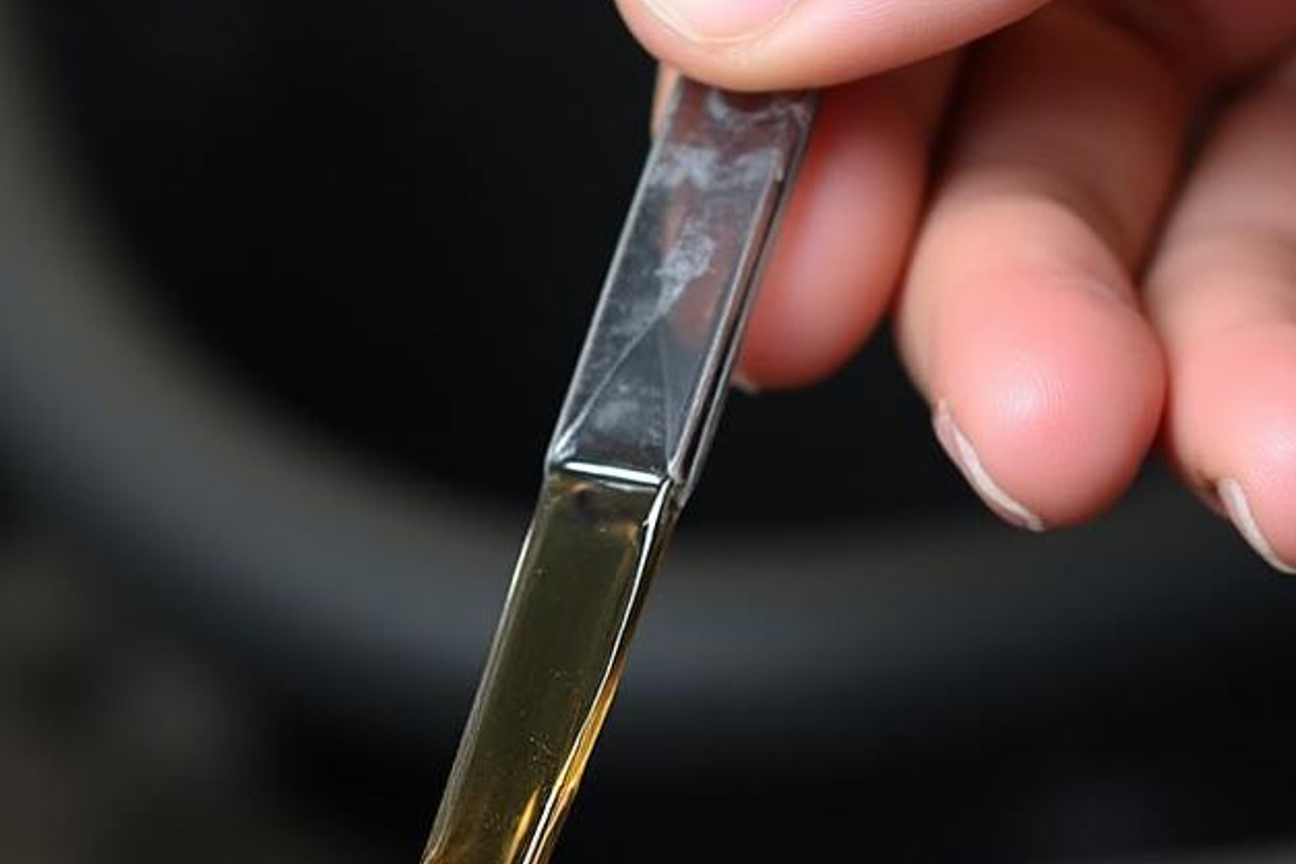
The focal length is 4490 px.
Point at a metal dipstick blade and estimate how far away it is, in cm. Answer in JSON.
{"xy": [681, 284], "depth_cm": 36.9}
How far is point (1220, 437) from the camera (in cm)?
37.4
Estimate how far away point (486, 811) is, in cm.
32.9
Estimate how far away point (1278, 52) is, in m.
0.462
